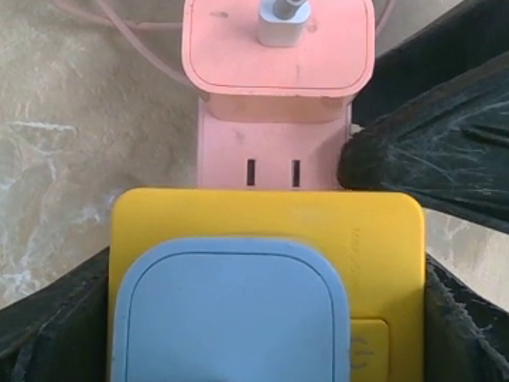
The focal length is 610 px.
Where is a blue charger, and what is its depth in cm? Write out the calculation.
Location: (228, 360)
Opposite edges: (110, 362), (348, 362)
Apparent size = 348 - 110 = 238 px
Physical size ~ 3.8 cm
Depth = focal length * physical size / apparent size = 610 * 3.8 / 238 = 9.7 cm
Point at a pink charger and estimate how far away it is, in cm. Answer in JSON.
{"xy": [318, 60], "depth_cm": 13.3}
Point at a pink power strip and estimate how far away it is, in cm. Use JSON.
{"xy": [270, 169], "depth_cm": 15.1}
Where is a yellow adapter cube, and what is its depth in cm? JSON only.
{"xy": [263, 215], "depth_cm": 11.2}
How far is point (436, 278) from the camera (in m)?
0.114
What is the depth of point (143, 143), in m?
0.237
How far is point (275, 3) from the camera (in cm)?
12.5
